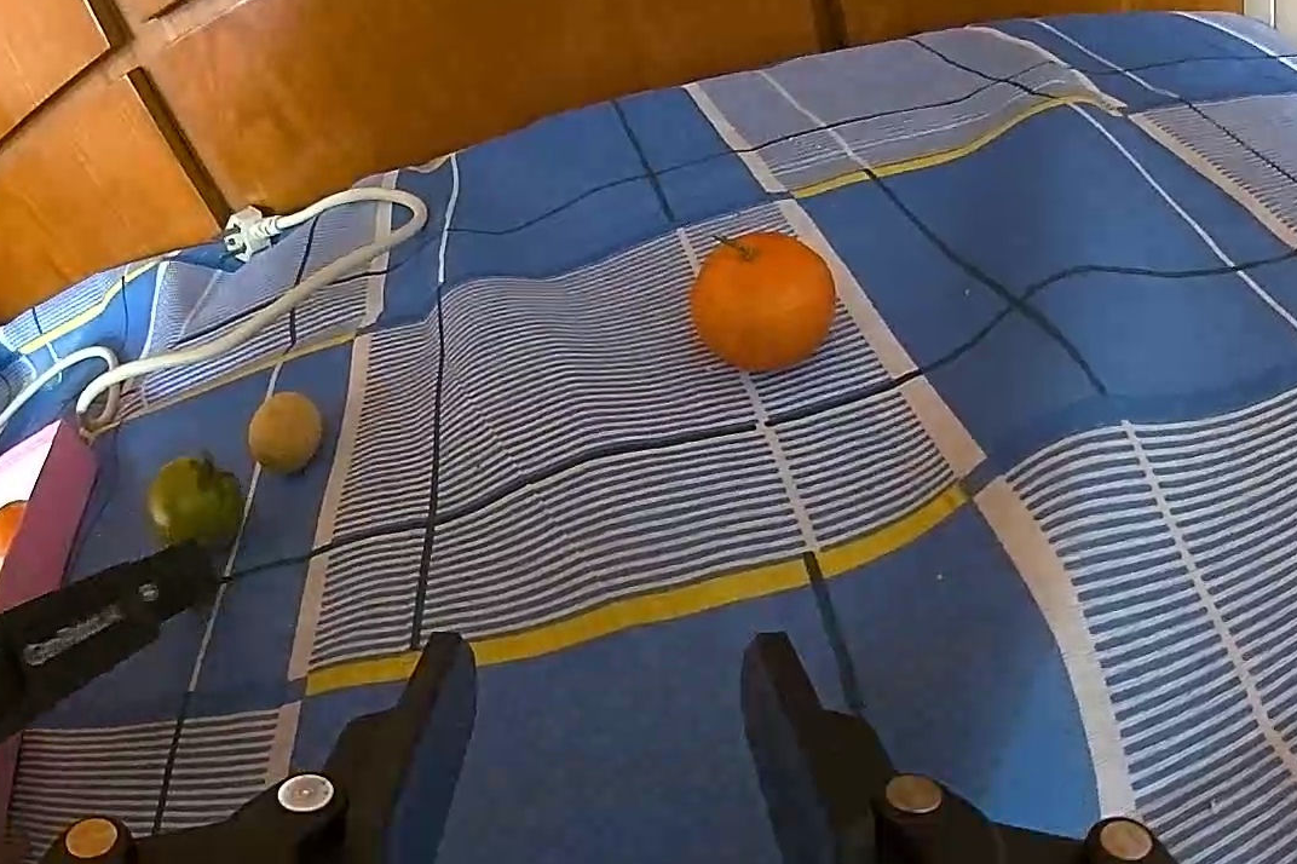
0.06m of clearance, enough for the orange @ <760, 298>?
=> yes
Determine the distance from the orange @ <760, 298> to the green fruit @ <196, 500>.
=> ~0.175m
